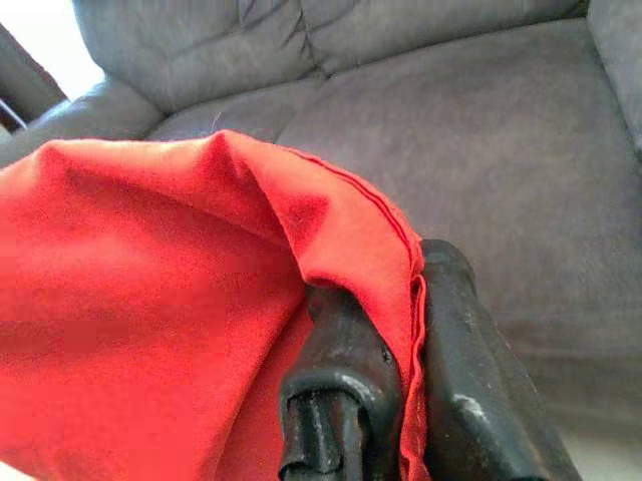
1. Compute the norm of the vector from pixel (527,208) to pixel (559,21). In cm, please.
37.7 cm.
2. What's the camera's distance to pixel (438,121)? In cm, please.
50.1 cm.
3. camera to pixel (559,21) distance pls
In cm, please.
57.6 cm.
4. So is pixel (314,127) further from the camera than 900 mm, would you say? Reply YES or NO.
NO.
